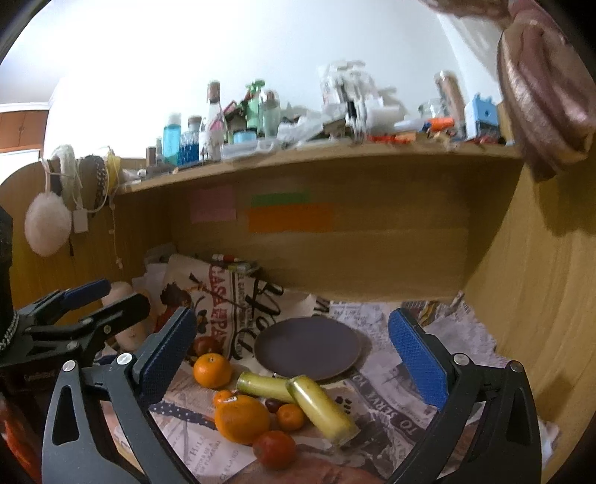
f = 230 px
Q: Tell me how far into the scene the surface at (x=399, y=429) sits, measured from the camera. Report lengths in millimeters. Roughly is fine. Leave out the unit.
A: 189
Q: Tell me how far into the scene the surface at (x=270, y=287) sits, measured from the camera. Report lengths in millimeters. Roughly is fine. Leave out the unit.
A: 480
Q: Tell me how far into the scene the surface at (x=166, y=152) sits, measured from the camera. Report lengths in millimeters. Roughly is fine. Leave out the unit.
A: 437
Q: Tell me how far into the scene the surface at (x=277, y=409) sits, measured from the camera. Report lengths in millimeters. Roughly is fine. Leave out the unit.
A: 256
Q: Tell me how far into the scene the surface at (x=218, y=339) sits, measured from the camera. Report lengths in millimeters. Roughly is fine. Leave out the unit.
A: 444
